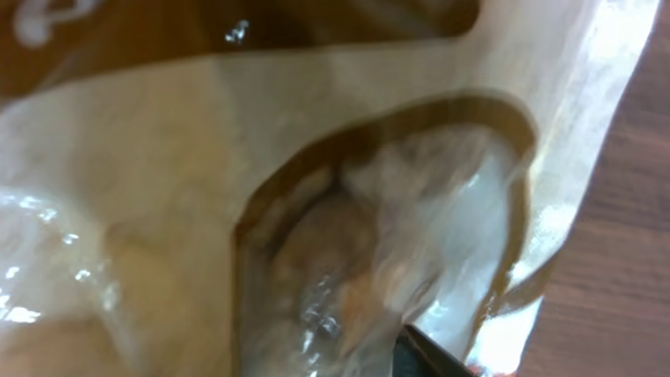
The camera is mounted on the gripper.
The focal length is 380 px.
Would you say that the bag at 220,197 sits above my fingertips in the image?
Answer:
Yes.
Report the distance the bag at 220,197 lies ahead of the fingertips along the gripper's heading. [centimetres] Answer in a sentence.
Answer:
It's 1.9 cm.
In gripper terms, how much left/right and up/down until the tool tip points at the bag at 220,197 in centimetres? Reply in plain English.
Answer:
2.0 cm to the left and 3.2 cm up to line up with the bag at 220,197.
